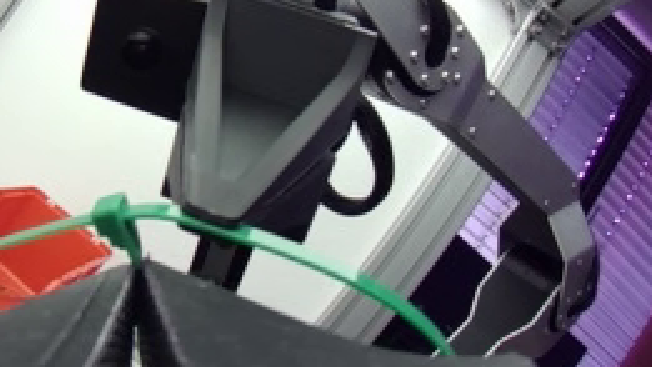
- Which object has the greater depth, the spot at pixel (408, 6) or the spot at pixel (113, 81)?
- The spot at pixel (408, 6).
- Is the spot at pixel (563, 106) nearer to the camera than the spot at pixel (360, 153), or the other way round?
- The spot at pixel (360, 153).
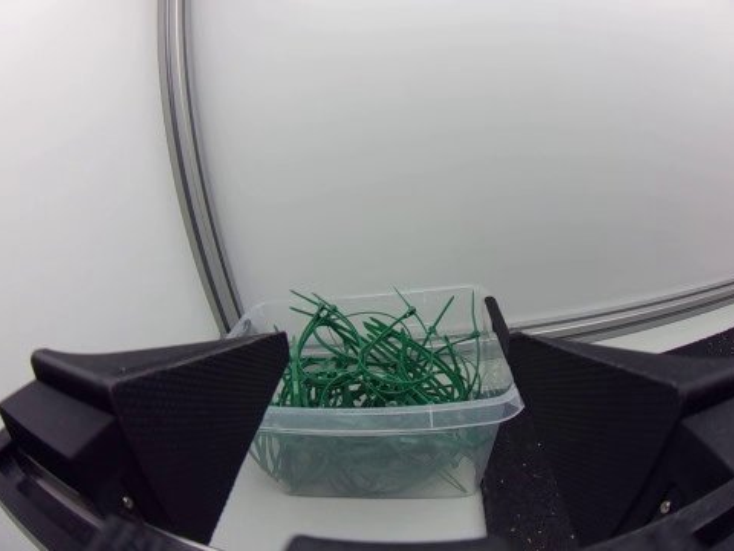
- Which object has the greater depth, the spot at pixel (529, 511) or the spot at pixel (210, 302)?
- The spot at pixel (210, 302).
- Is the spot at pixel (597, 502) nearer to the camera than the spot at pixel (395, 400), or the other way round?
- The spot at pixel (597, 502).
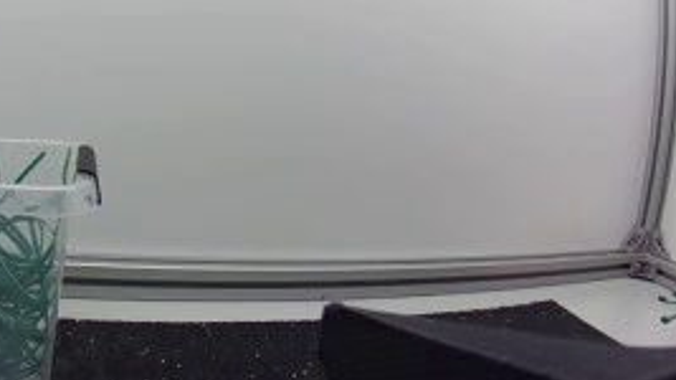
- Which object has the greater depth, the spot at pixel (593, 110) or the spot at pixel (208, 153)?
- The spot at pixel (593, 110).
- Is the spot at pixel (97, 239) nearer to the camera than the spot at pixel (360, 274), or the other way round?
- The spot at pixel (97, 239).
